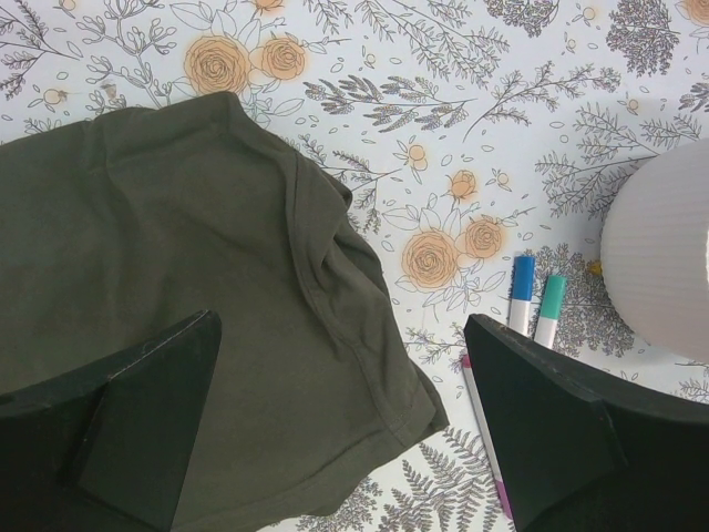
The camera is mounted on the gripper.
[request] How far is the fingertip position from the olive cloth seen at (166, 255), in inches? Format: JSON
[reply] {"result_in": 5.1}
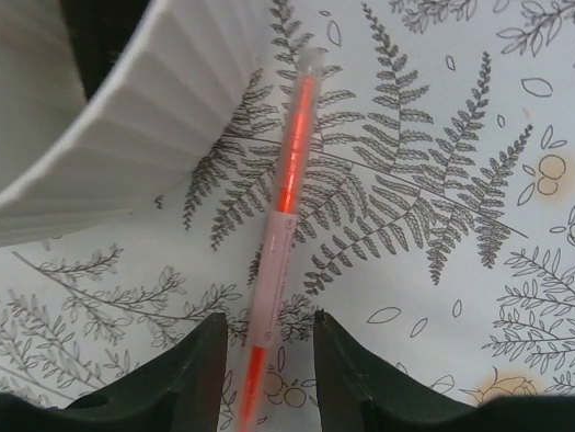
[request] How far is the fingertip position from the white bowl seen at (87, 121), in inches? Format: JSON
[reply] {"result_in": 4.0}
